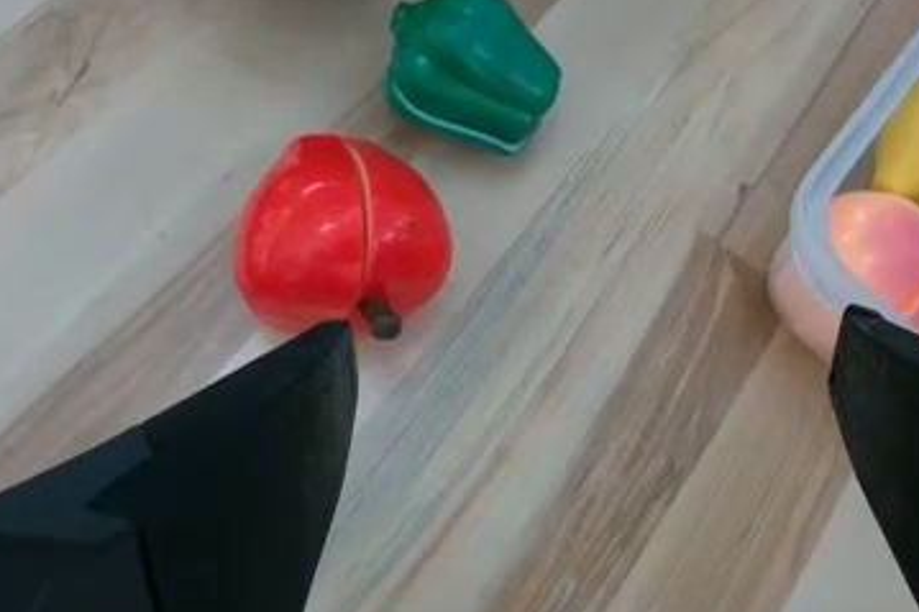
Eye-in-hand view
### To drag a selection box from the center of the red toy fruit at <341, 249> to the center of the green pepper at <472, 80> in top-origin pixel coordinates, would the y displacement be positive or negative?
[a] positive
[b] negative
b

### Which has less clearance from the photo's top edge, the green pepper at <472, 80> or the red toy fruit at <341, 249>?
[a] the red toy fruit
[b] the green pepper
b

